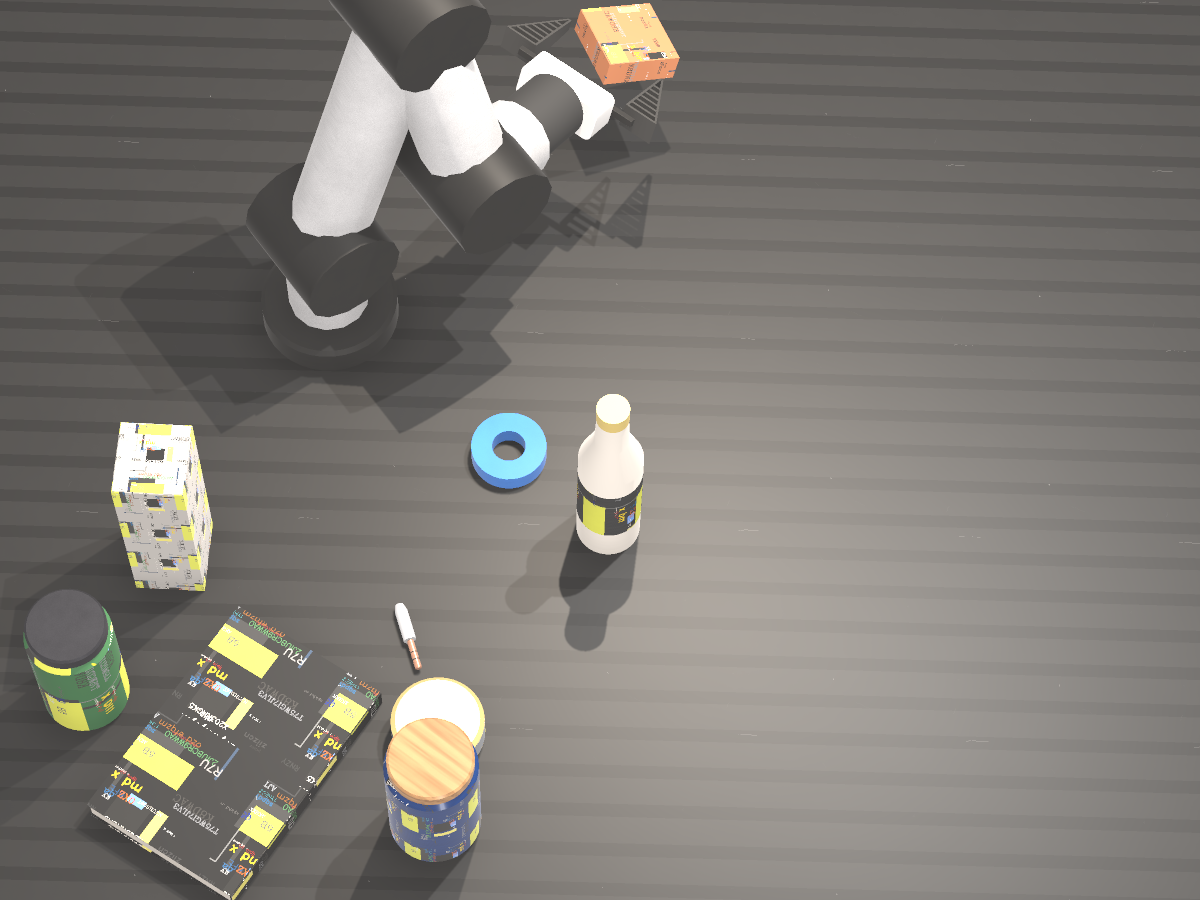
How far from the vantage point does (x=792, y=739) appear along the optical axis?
9.270 ft

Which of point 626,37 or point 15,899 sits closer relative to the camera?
point 15,899

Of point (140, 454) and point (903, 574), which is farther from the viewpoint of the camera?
point (903, 574)

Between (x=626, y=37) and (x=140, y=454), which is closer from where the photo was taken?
(x=140, y=454)

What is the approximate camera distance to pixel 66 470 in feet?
9.65

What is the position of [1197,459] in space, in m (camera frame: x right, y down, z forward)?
(0.572, 0.009, 2.968)

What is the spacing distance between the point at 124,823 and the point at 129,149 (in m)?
0.73

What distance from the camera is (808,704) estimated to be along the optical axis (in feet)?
9.32

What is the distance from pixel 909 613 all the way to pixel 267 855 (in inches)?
24.95

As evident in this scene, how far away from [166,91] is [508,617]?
683mm

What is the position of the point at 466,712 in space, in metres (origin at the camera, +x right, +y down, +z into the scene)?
(-0.120, 0.237, 2.794)

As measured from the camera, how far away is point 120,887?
2.75m

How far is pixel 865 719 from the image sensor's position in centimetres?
283.6

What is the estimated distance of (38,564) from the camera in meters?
2.89

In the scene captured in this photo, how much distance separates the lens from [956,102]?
10.349 feet

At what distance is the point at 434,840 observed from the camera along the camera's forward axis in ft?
8.89

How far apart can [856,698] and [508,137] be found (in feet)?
1.98
